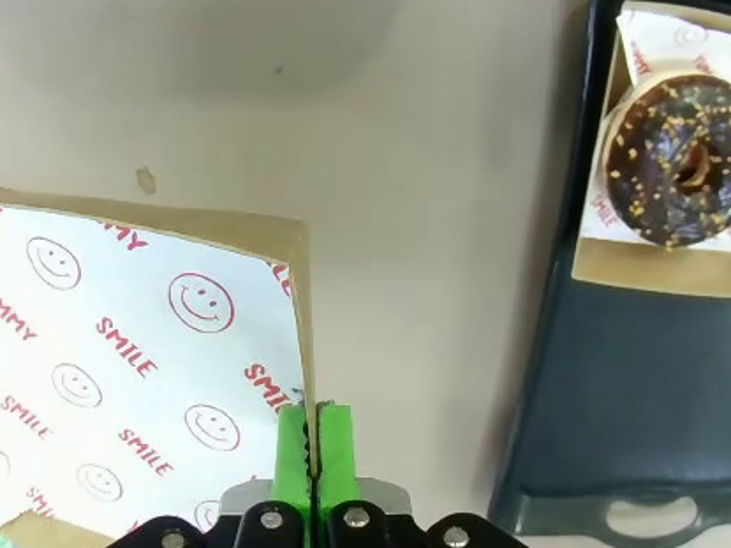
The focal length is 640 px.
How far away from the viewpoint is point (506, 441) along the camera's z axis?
0.423m

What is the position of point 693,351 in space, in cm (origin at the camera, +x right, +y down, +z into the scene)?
(21.7, 5.1, 38.3)

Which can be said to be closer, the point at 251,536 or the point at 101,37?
the point at 251,536

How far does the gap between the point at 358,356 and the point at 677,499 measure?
11.54 inches

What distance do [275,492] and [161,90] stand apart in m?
0.259

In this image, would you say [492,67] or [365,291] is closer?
[492,67]

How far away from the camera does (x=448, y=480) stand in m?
0.443

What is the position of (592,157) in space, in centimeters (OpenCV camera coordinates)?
(11.1, -5.6, 29.5)

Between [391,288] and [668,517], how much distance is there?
30.5 cm

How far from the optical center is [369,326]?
0.381 metres

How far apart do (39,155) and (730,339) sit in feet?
1.466

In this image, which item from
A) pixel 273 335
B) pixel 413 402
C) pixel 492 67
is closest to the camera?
pixel 273 335

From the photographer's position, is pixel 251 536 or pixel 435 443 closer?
pixel 251 536

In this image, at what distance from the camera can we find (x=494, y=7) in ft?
0.950

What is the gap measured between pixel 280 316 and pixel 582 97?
211 mm

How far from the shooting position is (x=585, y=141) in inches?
11.55

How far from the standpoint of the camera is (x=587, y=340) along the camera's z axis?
378 millimetres

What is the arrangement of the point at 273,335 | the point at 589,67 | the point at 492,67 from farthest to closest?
the point at 492,67 → the point at 589,67 → the point at 273,335

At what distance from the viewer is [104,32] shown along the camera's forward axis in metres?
0.296

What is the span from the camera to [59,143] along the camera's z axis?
326 mm

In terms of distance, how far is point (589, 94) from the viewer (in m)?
0.282

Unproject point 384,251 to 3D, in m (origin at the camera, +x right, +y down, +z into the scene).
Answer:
(0.011, -0.013, 0.356)

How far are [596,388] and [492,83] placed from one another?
0.210 m
